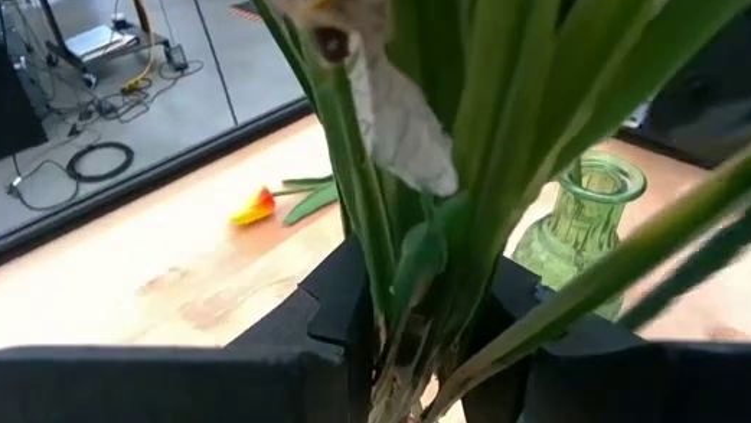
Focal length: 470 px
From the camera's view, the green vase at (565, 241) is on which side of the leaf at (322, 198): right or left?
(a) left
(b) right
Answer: b
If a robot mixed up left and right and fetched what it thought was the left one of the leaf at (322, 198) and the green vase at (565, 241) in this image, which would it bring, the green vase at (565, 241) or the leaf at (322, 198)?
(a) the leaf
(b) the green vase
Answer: b
